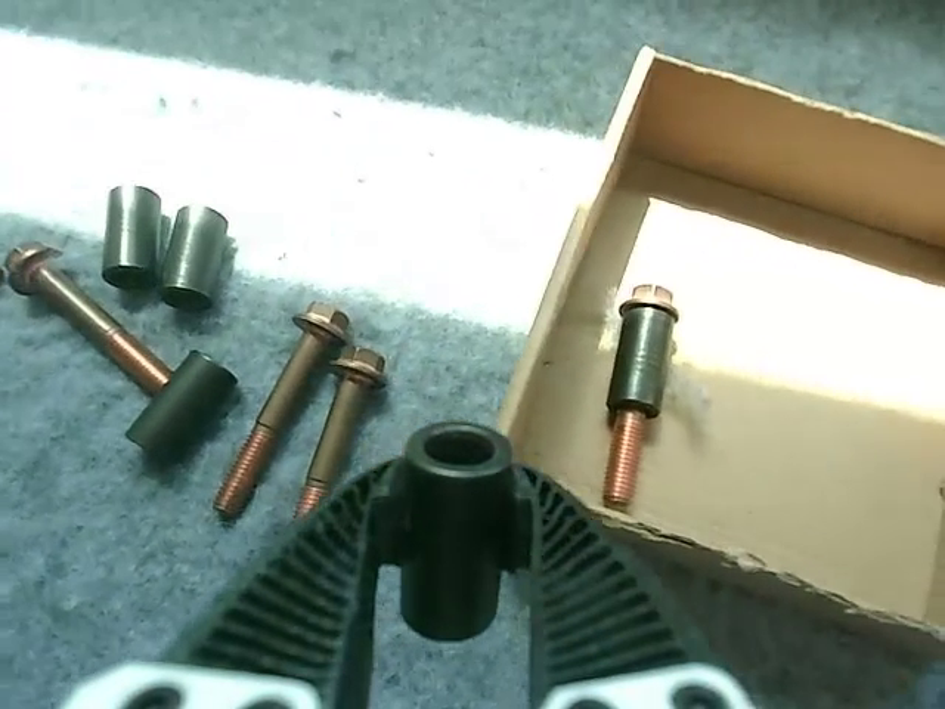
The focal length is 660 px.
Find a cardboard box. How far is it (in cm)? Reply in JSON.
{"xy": [786, 213], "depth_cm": 26.3}
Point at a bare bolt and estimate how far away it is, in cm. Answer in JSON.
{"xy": [322, 324], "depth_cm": 22.2}
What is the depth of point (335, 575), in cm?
9.4
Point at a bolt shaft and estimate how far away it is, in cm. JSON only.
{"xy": [56, 288], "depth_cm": 22.9}
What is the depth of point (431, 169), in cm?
26.6
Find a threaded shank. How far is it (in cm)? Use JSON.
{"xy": [254, 457], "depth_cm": 21.4}
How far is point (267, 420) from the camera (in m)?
0.22
